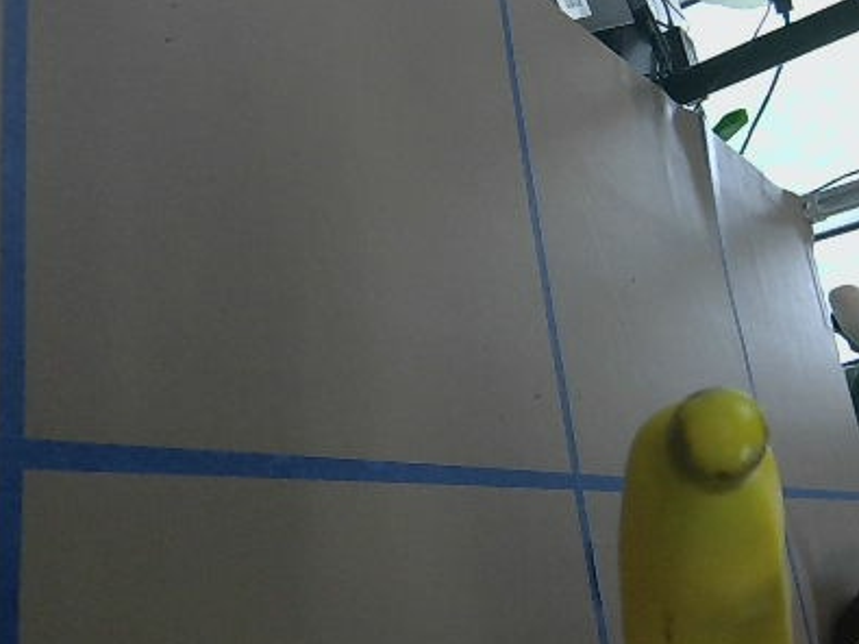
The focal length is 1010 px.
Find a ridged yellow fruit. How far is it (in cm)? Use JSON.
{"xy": [707, 588], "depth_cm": 20.0}
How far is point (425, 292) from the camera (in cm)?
55.9
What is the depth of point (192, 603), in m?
0.370
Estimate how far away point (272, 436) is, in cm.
43.0
